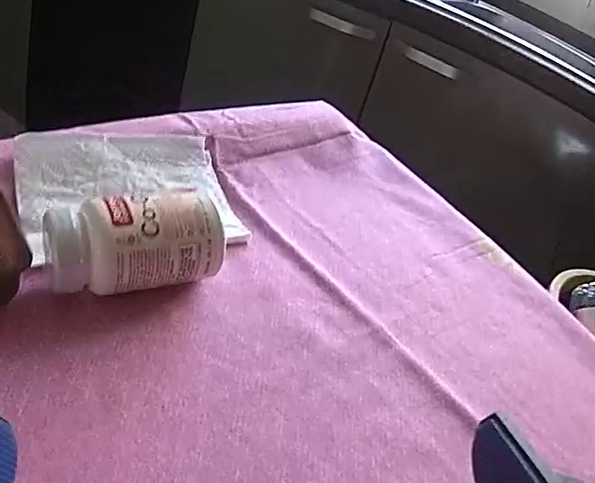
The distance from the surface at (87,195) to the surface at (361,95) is 694 mm.
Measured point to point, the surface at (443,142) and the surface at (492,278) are 542 mm apart.
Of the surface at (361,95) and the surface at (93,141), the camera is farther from the surface at (361,95).
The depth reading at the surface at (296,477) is 208 mm.
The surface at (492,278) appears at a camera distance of 369 mm.
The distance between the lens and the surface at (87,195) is 302 mm.
